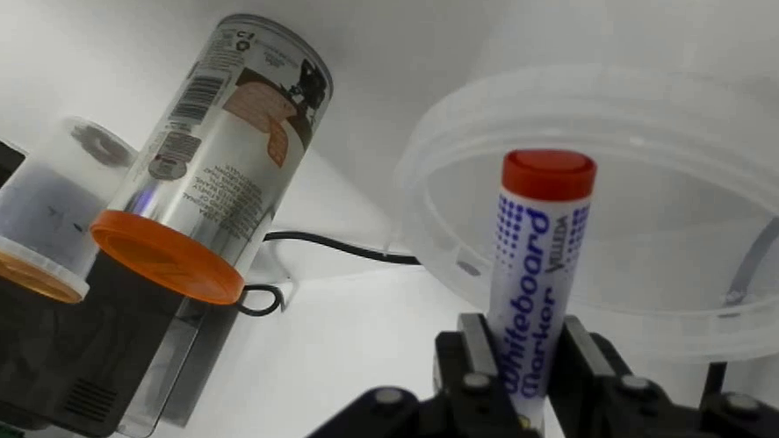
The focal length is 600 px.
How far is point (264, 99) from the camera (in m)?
0.30
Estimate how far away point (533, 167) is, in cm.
13.0
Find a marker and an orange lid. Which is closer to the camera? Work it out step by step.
Marker: at (549, 175), depth: about 12.9 cm
Orange lid: at (150, 247), depth: about 27.9 cm
Comparison: 12.9 < 27.9
Answer: marker
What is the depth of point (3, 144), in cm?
62.9
